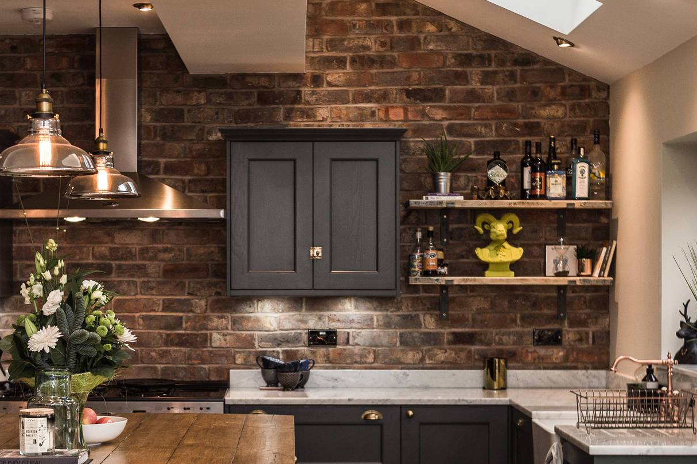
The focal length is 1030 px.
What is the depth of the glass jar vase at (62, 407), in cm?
287.3
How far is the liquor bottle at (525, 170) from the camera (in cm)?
518.4
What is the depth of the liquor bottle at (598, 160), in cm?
523.8
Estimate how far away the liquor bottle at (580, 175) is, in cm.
514.5
